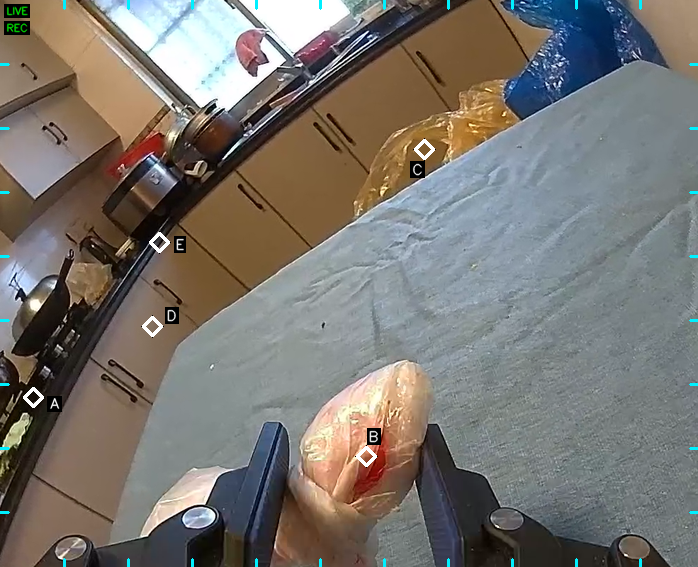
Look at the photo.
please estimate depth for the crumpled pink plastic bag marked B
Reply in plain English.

The depth is 10 cm.

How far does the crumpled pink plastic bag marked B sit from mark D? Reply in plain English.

It's about 137 cm.

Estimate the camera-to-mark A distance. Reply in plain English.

Roughly 100 cm.

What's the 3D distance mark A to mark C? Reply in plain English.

I'd say 124 cm.

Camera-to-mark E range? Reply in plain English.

Maybe 153 cm.

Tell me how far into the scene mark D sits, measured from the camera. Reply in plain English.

Close to 131 cm.

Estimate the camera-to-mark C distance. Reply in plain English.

About 88 cm.

